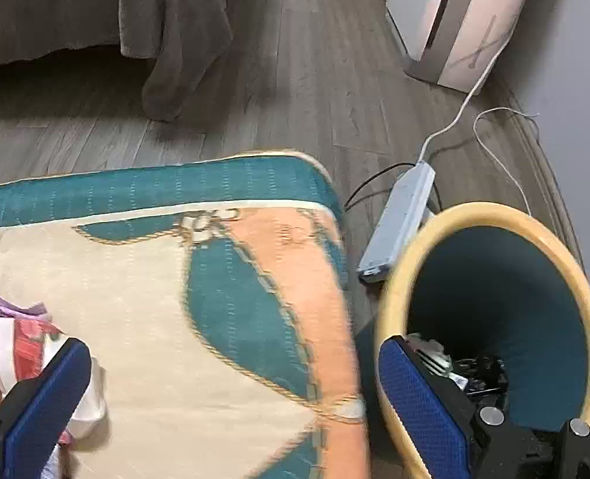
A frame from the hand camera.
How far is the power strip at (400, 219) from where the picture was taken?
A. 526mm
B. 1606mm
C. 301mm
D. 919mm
A
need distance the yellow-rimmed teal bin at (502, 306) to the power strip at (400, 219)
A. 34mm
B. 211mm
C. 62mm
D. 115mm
B
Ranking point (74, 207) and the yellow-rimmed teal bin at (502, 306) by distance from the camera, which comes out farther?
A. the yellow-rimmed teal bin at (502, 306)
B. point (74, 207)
A
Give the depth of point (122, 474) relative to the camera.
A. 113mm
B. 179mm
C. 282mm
B
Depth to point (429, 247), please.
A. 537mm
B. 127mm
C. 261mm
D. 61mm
C
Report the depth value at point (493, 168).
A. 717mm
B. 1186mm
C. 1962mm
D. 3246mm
A
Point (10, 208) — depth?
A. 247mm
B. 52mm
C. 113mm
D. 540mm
A
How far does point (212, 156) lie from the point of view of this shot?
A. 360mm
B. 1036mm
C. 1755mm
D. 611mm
D
